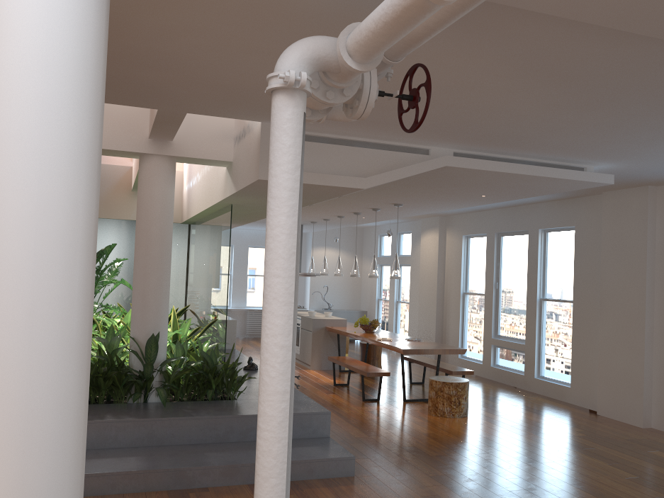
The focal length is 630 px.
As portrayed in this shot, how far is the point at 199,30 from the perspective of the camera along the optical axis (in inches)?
119

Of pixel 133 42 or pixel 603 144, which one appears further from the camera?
pixel 603 144

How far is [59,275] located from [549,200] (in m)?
8.05

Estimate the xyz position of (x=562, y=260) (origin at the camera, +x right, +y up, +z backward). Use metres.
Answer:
(3.18, -0.16, -8.68)

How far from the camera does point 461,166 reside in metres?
5.38

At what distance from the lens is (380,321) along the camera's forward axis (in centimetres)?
1419

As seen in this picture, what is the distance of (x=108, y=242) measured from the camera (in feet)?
31.5

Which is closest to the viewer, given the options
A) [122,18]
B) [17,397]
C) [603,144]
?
[17,397]

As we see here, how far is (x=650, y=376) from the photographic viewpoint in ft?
23.0

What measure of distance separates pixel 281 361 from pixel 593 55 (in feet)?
7.64

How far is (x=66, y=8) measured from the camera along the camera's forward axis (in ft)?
4.96

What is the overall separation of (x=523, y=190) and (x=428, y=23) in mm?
4851

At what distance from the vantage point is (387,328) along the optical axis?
1385 centimetres

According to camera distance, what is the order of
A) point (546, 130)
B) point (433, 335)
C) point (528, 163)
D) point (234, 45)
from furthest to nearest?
point (433, 335) → point (528, 163) → point (546, 130) → point (234, 45)

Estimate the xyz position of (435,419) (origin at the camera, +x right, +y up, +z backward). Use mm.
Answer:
(1154, -1898, -7000)

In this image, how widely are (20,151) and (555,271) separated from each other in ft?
27.3

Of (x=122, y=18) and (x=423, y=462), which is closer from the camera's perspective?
(x=122, y=18)

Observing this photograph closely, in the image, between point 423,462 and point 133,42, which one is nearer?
point 133,42

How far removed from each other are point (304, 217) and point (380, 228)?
3.70 m

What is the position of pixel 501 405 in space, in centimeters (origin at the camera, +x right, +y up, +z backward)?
(213, -197, -790)

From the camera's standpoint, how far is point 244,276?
14764 mm

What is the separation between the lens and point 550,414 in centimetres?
751

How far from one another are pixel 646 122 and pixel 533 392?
17.9 ft
